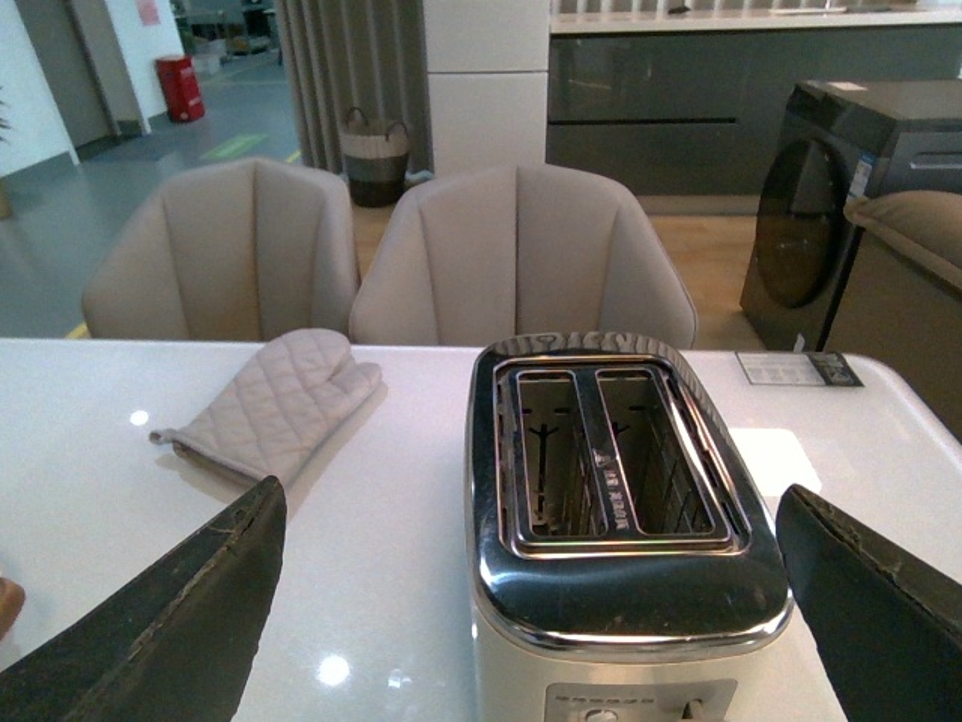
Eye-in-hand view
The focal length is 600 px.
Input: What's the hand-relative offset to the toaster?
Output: 5.8 cm right, 14.7 cm down, 10.1 cm forward
